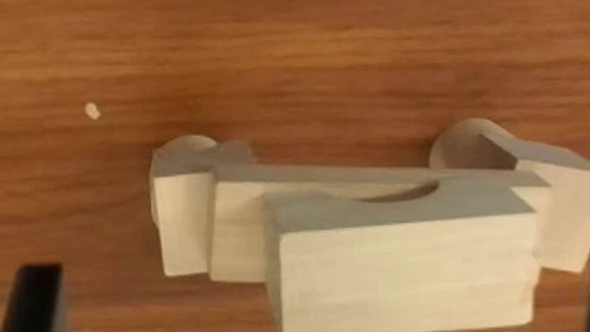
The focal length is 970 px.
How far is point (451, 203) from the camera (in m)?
0.266
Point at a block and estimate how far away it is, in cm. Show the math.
Position in the image: (386, 268)
Edge pixels: (266, 271), (534, 248)
Apparent size = sqrt((534 - 266)**2 + (271 - 248)**2) = 269 px
True size ~ 7.2 cm
Depth = focal length * true size / apparent size = 970 * 7.2 / 269 = 26.0 cm
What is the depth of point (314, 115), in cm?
34.9
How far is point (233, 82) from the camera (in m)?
0.344
